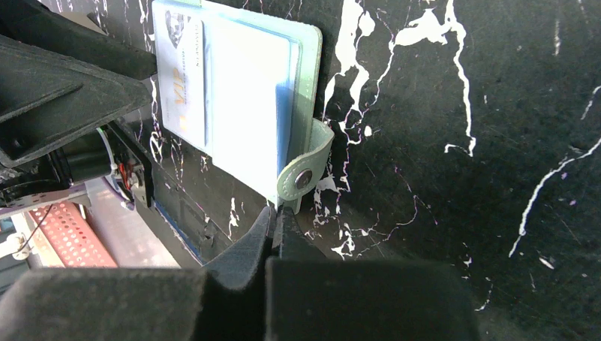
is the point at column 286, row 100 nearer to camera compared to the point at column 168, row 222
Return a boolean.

true

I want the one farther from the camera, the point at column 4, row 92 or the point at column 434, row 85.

the point at column 4, row 92

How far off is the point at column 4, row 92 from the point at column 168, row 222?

226 millimetres

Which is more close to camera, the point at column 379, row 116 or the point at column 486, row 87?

the point at column 486, row 87

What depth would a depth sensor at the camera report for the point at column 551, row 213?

105 millimetres

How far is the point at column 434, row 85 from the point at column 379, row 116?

26 millimetres

